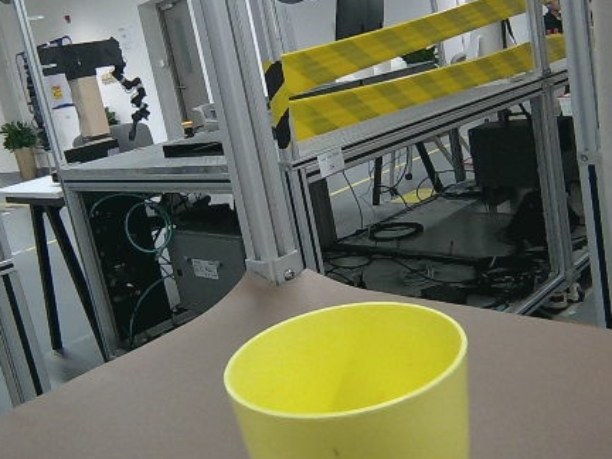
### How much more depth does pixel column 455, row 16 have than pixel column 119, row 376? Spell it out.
one hundred forty-one centimetres

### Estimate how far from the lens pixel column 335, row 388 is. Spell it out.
twenty-five centimetres

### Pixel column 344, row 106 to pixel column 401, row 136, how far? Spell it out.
twenty centimetres

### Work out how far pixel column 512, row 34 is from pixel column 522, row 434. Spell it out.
two hundred ten centimetres

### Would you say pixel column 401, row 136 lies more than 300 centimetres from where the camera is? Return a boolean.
false

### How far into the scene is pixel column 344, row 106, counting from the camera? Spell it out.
one hundred fifty-four centimetres

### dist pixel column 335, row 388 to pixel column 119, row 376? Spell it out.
twenty-three centimetres

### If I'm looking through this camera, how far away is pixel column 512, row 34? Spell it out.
two hundred eighteen centimetres

